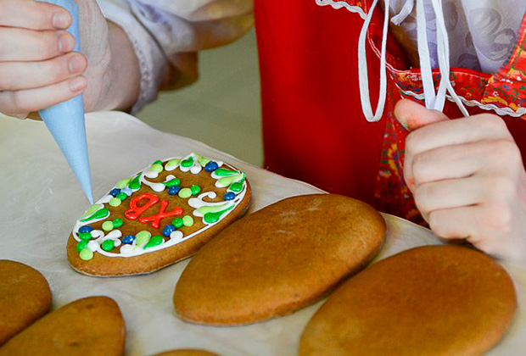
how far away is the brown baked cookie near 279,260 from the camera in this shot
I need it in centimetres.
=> 53.5 cm or so.
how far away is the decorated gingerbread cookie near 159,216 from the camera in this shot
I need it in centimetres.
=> 58.9 cm or so.
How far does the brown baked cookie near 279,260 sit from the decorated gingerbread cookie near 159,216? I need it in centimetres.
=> I'd say 9.1 cm.
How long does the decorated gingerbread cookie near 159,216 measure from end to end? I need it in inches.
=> around 4.5 in
